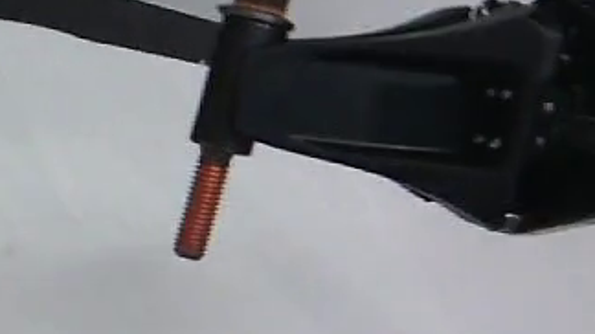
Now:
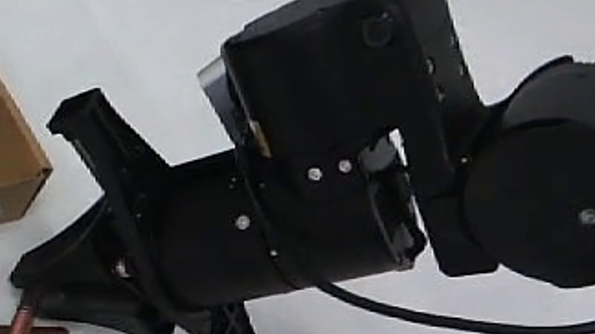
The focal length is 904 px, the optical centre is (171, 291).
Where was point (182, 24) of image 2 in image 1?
[81, 74]
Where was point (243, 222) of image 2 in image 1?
moved
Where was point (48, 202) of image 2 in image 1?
out of view
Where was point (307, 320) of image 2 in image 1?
out of view
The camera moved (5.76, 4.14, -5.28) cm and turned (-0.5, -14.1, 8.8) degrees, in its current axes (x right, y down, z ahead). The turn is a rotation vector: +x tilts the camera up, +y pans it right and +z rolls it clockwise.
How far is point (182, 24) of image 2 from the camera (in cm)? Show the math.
Same point in image 1: (81, 74)
Lens distortion: small
Corrected for the turn = (81, 74) rotated by (0.5, 14.1, -8.8) degrees = (271, 65)
Parallax in x = 271 - 182 = 89 px
Pixels from centre = 271 - 171 = 100 px
Depth = (focal length × move right - pixels from centre × move ahead) / parallax = (904 × 5.76 - 100 × (-5.28)) / 89 = (5207.04 - (-528)) / 89 = 5735.04 / 89 = 64.4 cm
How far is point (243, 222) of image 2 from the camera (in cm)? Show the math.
Same point in image 1: it moved, so can't triangulate
Estimated depth ≈ 35.4 cm
